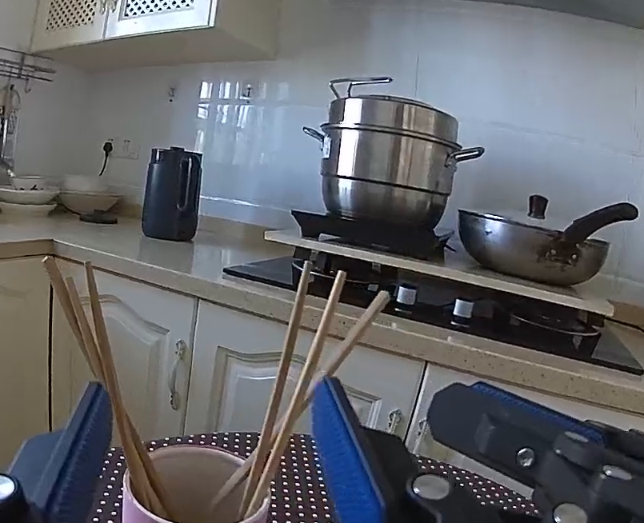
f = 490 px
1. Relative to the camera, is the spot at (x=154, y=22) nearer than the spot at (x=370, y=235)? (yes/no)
No.
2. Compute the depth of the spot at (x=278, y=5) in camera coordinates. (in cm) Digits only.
132.9
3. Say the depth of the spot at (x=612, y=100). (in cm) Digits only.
105.6
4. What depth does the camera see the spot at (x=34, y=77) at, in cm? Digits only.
136.7
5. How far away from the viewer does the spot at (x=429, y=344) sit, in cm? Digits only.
69.9
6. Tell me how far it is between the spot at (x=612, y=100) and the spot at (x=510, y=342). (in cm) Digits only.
76.9
